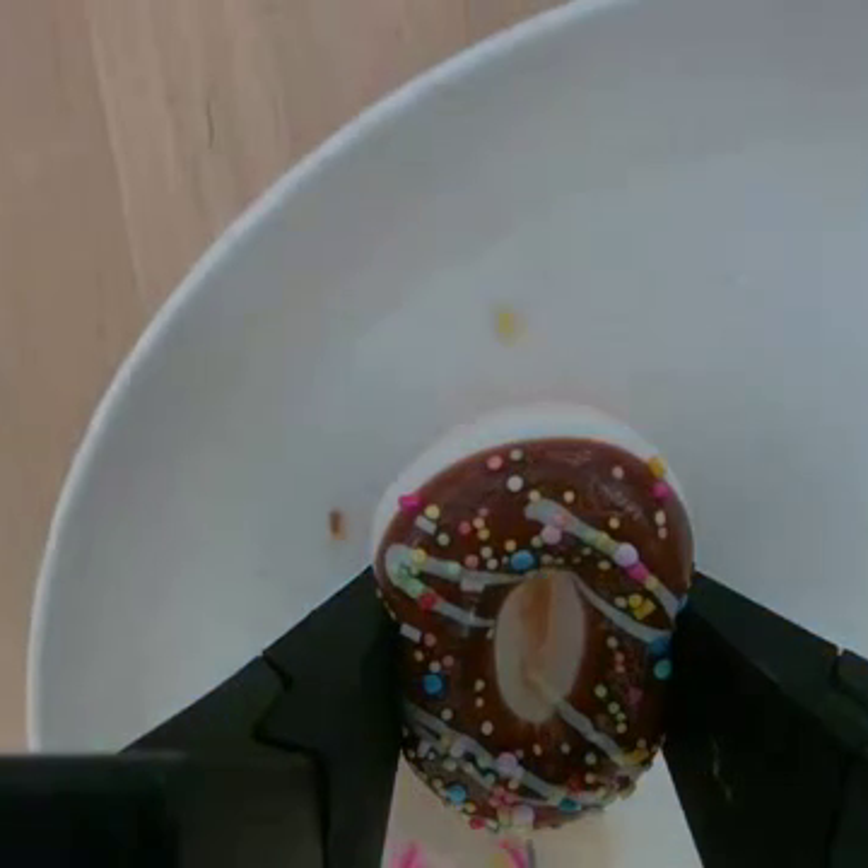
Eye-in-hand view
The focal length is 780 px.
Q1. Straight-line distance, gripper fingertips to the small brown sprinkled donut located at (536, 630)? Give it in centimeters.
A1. Around 2.4 centimeters to the small brown sprinkled donut located at (536, 630).

